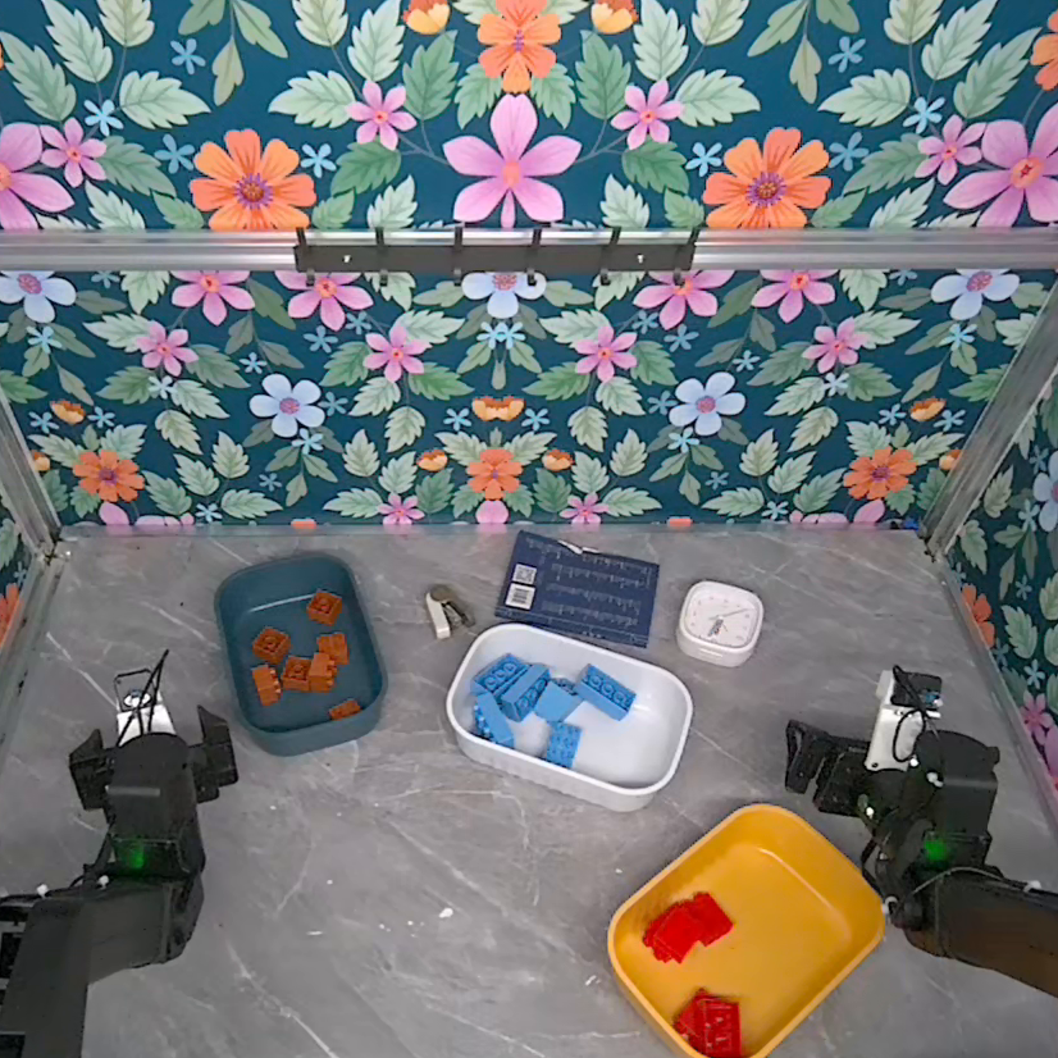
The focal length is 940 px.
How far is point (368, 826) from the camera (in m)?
0.965
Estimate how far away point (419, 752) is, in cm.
101.9
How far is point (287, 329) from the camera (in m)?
1.037
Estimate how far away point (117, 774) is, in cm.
70.7
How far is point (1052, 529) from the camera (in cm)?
104.6
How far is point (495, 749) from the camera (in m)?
0.953
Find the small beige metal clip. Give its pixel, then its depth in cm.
(442, 602), 112.2 cm
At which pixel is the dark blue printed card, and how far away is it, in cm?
(556, 583), 115.1 cm
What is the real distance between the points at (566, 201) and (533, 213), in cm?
3.4
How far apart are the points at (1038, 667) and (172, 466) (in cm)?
105.7
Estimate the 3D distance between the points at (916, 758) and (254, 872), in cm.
61.3
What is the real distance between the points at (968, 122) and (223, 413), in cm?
81.8
